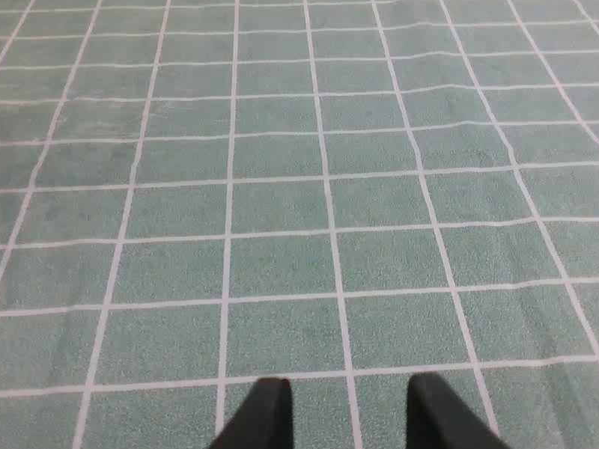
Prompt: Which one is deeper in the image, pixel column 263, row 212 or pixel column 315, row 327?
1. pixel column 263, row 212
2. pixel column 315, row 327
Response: 1

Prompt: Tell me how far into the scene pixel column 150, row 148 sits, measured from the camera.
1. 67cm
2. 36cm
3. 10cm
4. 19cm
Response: 2

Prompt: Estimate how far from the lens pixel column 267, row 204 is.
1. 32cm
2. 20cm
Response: 1

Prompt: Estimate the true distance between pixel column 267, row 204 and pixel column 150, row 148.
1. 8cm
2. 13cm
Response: 1

